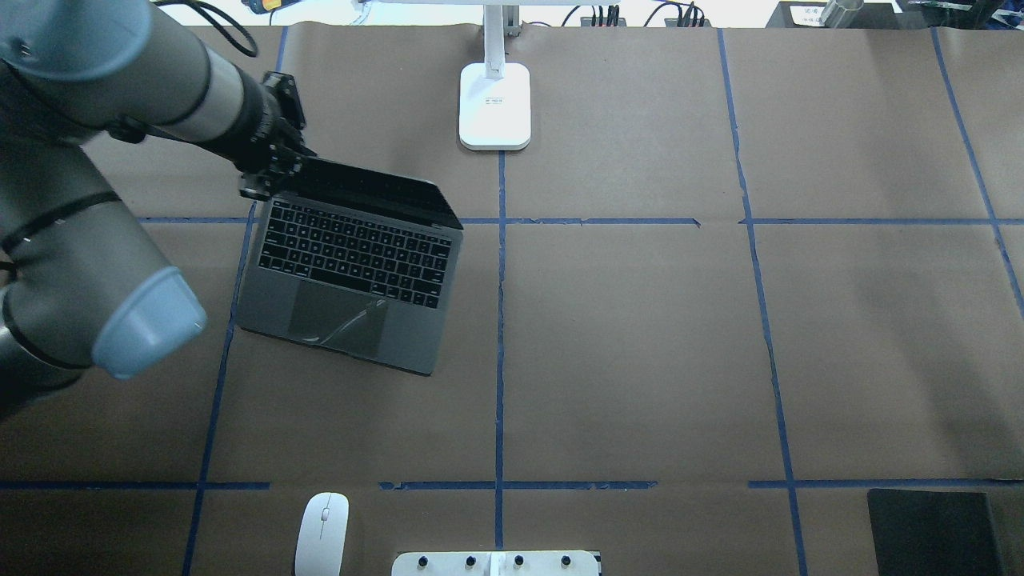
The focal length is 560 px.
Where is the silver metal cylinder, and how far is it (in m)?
(837, 14), 1.069 m
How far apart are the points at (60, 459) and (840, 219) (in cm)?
119.8
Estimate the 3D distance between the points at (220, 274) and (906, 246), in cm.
107.6
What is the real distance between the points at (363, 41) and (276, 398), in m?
0.654
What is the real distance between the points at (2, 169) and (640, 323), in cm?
71.5
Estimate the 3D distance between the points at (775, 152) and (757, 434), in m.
0.473
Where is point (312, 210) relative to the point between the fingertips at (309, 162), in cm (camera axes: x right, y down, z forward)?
-6.5, 2.9, 18.9
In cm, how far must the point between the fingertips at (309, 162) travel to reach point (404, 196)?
20.2
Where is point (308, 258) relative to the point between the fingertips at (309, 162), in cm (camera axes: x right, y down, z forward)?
-7.0, 9.8, 18.7
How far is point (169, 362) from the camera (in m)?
0.811
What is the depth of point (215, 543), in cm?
72.9
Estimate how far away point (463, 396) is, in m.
0.797
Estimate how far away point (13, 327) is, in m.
0.361
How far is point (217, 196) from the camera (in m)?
0.911
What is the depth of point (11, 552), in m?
0.713
